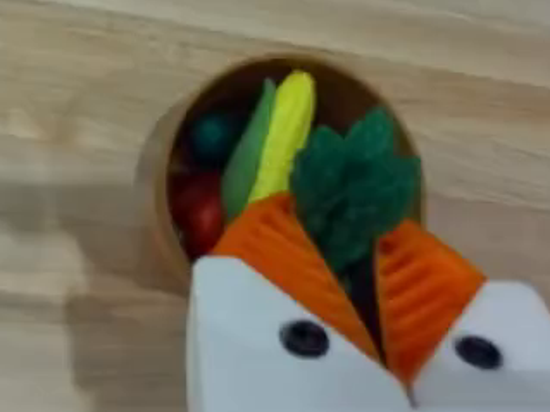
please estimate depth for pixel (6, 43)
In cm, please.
around 36.8 centimetres

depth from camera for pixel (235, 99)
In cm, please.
around 34.5 centimetres

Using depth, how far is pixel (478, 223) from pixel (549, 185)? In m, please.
around 0.067 metres

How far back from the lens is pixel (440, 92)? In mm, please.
around 474 millimetres

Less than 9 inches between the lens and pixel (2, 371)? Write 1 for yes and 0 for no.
0

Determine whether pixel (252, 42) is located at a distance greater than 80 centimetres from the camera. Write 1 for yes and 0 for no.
0

